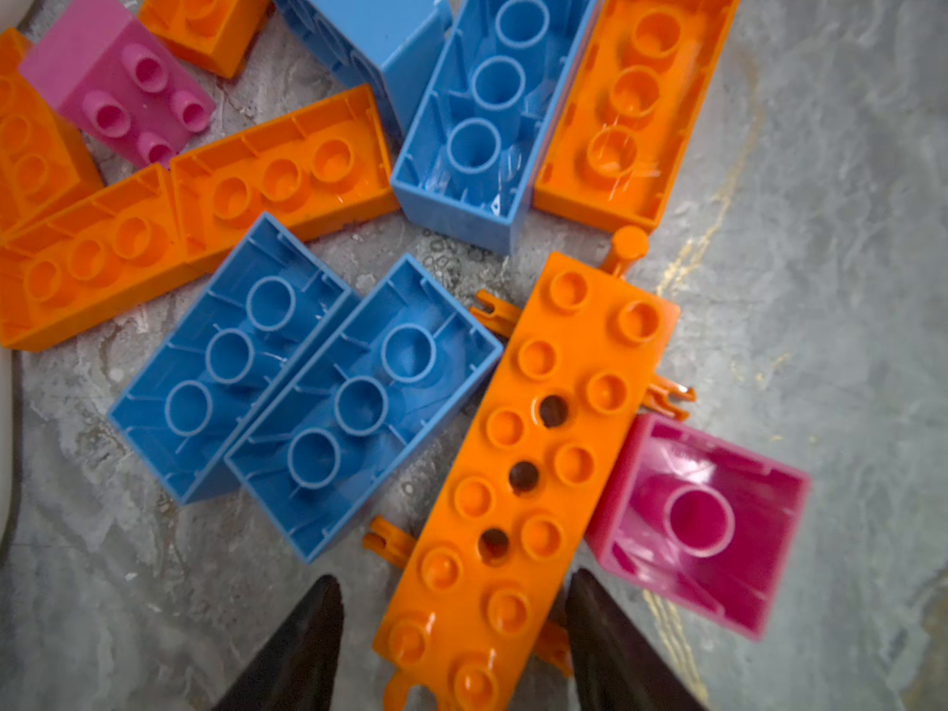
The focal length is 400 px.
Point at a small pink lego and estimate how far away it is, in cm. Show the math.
Location: (99, 67)
Edge pixels: (78, 126), (160, 43)
Size in pixels = √((160 − 78)² + (126 − 43)²) = 117 px
True size ≈ 3.1 cm
Distance from the camera = focal length × true size / size in pixels = 400 × 3.1 / 117 = 10.6 cm
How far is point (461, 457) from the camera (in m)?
0.09
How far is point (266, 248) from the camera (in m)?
0.10
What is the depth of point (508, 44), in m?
0.10
